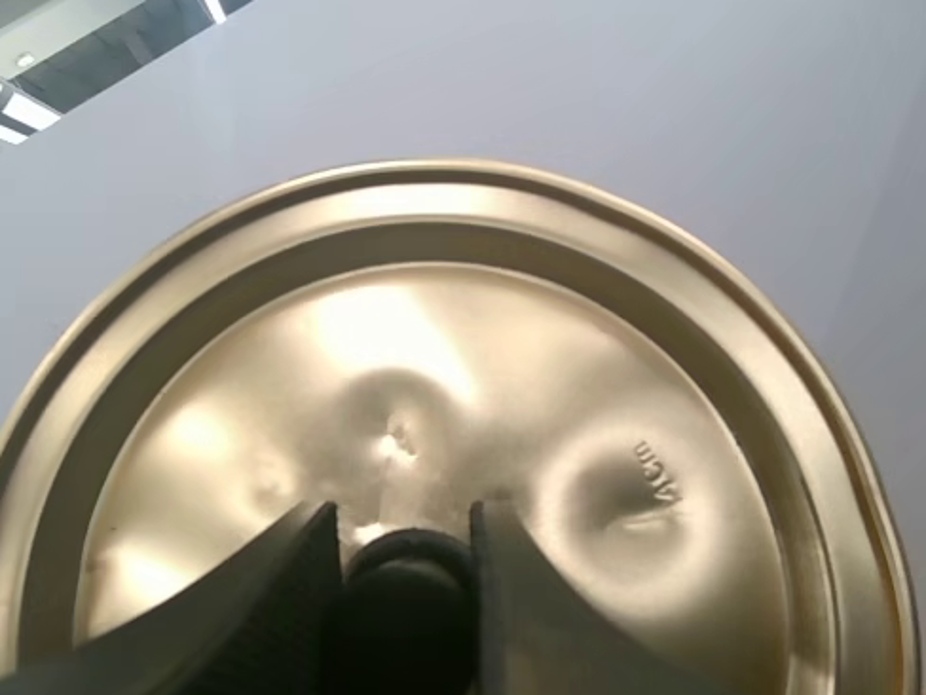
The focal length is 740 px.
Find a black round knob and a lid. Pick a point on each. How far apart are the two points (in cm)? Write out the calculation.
Black round knob: at (401, 621), depth ≈ 11.3 cm
Lid: at (401, 342), depth ≈ 14.6 cm
Gap across the image ≈ 4.3 cm
Depth gap = 14.6 - 11.3 = 3.3 cm
Straight-line distance = sqrt(gap across the image^2 + depth gap^2) = sqrt(4.3^2 + 3.3^2) = 5.4 cm
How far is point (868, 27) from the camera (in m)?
0.57
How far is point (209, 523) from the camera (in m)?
0.14
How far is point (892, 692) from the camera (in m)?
0.12
